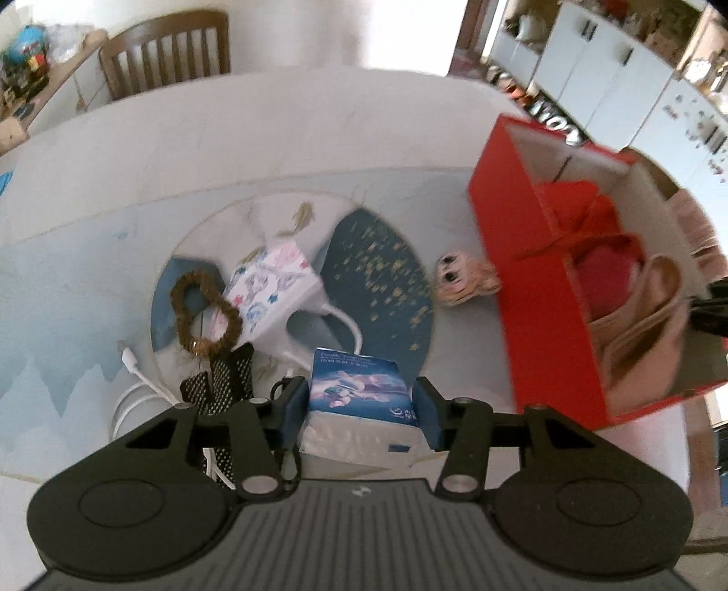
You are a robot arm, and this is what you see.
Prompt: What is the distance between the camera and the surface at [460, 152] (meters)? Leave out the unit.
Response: 0.384

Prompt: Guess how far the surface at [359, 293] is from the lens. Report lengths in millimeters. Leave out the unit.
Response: 274

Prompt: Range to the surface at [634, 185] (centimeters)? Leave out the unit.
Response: 29.2

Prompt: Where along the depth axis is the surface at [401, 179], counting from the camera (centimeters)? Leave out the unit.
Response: 34.5

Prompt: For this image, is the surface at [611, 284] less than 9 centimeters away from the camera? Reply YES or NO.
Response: NO.

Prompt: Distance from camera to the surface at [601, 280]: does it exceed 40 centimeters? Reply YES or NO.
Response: NO.

